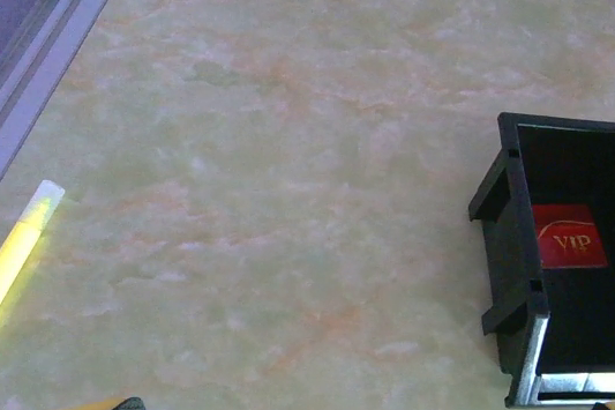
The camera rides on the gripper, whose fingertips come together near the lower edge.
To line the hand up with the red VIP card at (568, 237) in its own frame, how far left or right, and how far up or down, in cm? Move the gripper 15.2 centimeters to the right and 8.5 centimeters down.
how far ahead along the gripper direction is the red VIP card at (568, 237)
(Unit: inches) Close to 9.5 inches.
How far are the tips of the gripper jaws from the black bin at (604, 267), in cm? About 30.3 centimeters straight-line.
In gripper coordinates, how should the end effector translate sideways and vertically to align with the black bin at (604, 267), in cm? To center the black bin at (604, 267) on the tool axis, the gripper moves 17.6 centimeters to the right and 10.1 centimeters down.
